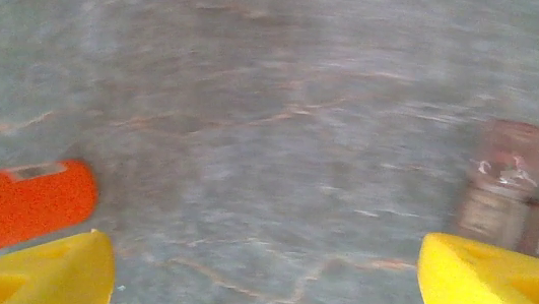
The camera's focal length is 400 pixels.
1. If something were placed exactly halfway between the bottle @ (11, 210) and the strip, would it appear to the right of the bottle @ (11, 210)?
yes
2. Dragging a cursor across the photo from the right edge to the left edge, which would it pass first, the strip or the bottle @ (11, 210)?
the strip
